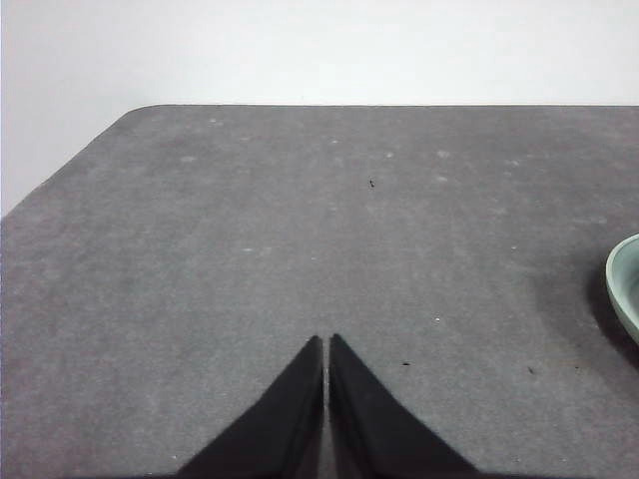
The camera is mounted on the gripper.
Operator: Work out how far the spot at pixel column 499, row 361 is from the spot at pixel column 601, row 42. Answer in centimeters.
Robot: 60.4
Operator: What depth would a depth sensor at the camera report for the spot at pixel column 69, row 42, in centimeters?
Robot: 64.7
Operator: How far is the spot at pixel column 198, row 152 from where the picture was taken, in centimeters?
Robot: 54.4
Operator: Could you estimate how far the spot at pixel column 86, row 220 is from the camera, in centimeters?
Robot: 40.8
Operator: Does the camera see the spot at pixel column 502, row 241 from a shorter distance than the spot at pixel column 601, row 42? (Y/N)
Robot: Y
